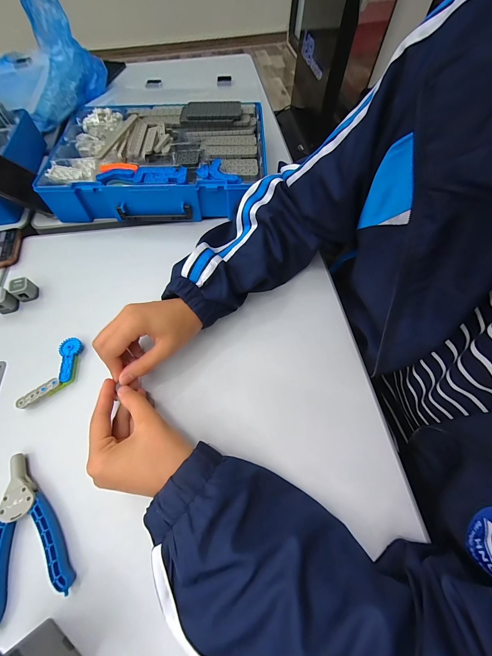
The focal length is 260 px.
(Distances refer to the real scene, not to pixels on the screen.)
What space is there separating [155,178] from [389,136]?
12.50 inches

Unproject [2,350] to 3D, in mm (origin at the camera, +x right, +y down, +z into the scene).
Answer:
(-322, 28, 319)

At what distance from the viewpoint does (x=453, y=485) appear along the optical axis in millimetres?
256

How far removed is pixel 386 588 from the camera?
0.205m

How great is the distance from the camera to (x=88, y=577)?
23.2cm

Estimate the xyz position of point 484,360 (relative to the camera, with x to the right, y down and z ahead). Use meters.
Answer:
(0.172, 0.022, 0.198)

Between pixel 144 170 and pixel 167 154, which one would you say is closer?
pixel 144 170

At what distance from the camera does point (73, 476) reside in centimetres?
26.8

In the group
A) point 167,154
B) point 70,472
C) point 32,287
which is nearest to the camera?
point 70,472

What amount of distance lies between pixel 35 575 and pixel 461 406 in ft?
1.342

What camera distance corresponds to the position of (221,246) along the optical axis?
0.352m

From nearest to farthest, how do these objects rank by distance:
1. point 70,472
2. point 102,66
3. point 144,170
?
point 70,472, point 144,170, point 102,66

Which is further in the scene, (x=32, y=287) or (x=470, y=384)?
(x=32, y=287)

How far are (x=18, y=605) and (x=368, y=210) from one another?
1.588 ft

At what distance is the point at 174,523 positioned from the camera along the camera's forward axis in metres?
0.208

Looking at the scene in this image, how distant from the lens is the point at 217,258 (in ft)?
0.980

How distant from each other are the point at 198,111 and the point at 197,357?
449mm

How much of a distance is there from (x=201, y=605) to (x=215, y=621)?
1.3 cm

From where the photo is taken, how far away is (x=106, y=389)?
26.0cm

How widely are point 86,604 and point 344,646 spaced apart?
21.0 centimetres

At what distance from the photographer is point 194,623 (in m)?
0.190

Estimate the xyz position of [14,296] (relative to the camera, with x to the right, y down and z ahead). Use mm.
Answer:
(-324, -46, 337)

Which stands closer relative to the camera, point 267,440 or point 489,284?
point 489,284
